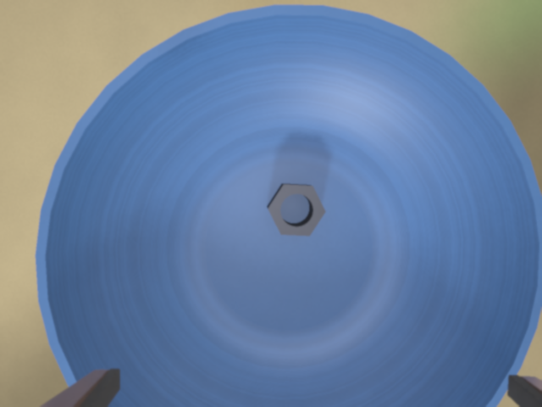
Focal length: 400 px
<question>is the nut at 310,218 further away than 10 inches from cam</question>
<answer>no</answer>
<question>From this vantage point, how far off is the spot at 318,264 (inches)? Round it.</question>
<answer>6 inches</answer>
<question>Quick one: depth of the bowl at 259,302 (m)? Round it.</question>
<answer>0.16 metres</answer>
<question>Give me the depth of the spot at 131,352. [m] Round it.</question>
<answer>0.15 metres</answer>
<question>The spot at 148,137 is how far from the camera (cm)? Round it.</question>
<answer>14 centimetres</answer>
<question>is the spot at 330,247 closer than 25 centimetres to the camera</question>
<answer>yes</answer>
